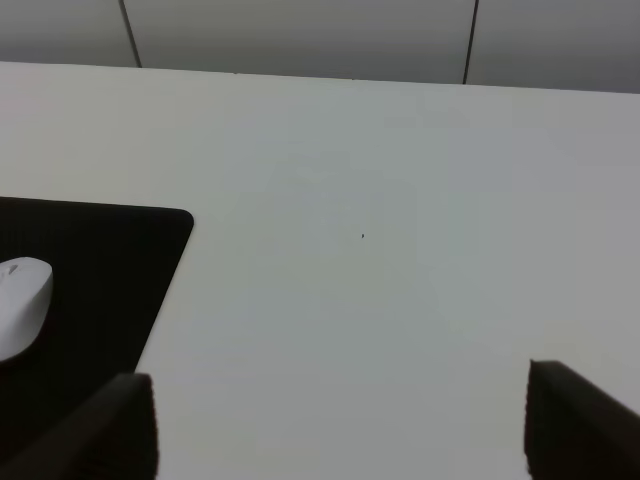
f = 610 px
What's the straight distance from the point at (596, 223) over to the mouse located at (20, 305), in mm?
I'd say 460 millimeters.
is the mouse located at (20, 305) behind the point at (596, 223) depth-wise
no
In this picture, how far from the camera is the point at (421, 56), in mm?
744 millimeters from the camera.
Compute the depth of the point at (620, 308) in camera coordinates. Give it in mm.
It's 461 millimeters away.
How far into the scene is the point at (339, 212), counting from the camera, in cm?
That's 54.0 centimeters.
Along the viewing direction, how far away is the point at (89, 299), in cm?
Approximately 47.1 centimeters.
